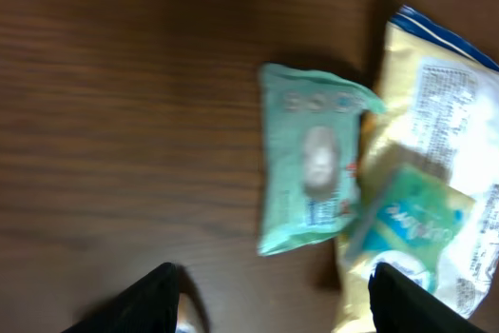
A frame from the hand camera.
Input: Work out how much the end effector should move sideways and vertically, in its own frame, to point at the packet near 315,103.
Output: 2.6 cm right; 2.8 cm up
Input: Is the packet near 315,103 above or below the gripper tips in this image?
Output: above
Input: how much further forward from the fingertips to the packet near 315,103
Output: ~11.2 cm
